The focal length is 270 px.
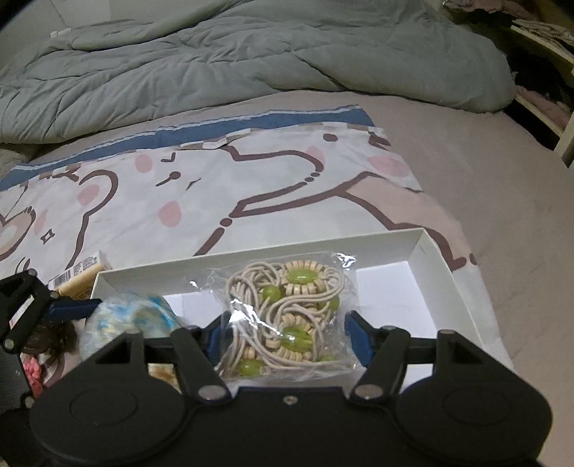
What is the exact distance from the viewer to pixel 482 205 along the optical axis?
35.8cm

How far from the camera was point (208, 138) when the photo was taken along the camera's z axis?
0.405 meters

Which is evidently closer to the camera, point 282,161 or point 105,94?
point 282,161

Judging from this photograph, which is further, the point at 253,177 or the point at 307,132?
the point at 307,132

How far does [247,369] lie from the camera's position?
113mm

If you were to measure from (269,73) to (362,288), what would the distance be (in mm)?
514

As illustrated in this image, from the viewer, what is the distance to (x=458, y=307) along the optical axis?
0.195 metres

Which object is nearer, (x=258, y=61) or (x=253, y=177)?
(x=253, y=177)

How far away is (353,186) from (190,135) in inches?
11.69

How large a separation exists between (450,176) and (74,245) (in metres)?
0.586

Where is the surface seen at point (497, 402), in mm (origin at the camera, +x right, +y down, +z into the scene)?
(49, 37, 43)

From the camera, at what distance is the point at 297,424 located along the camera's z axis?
47mm

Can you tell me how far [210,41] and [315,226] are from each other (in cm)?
64.5

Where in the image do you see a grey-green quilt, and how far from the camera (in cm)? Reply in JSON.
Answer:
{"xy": [215, 61], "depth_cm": 47.7}

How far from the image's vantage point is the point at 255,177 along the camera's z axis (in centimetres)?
34.2

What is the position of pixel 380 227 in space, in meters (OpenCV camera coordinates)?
(0.100, -0.026, 0.294)

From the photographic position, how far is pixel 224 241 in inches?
11.15

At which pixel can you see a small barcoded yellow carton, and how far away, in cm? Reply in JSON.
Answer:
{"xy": [86, 273], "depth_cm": 19.9}

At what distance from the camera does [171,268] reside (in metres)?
0.216

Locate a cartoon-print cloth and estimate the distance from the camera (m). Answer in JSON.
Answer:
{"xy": [215, 201], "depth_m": 0.317}
